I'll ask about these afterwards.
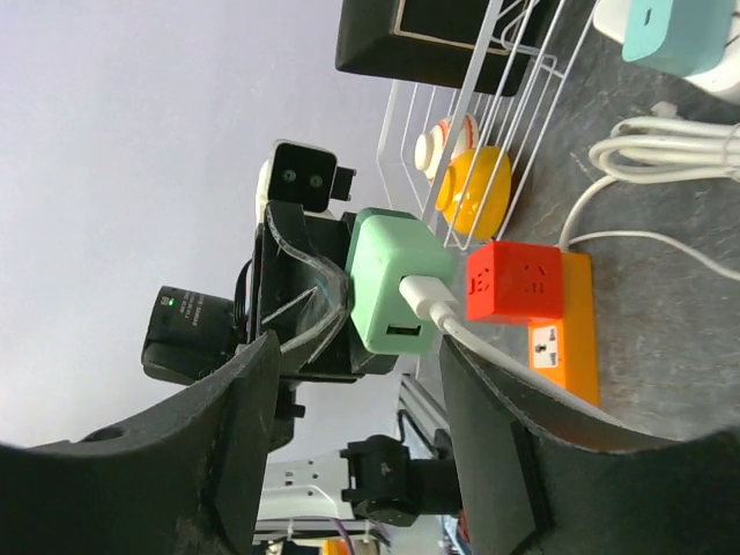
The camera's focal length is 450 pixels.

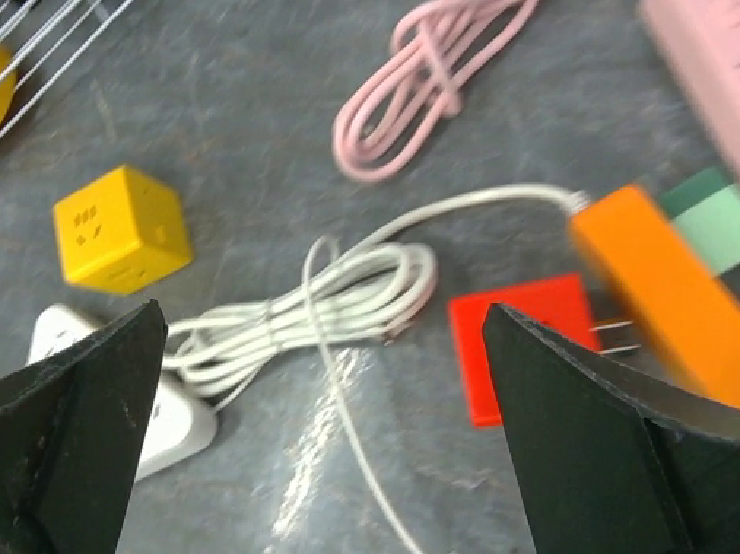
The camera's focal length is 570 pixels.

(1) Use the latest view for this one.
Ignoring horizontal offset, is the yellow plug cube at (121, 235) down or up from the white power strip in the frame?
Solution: Up.
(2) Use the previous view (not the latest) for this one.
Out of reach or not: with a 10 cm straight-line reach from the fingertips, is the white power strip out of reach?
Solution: Yes.
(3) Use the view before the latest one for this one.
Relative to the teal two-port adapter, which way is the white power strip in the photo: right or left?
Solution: Right.
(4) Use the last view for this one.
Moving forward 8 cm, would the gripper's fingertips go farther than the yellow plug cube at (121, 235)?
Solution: No.
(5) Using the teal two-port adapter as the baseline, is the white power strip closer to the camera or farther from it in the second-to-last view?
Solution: Farther.
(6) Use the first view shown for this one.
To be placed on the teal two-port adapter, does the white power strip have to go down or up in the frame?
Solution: Down.
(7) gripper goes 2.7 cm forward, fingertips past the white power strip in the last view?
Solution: No.
